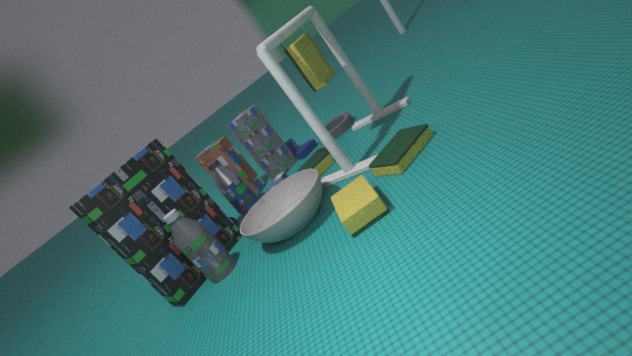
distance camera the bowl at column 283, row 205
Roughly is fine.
Around 88 cm.
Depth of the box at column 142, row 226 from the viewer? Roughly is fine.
I'd estimate 82 cm.
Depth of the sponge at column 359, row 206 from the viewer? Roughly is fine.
Estimated at 63 cm.
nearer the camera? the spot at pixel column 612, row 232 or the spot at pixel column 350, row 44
Closer: the spot at pixel column 612, row 232
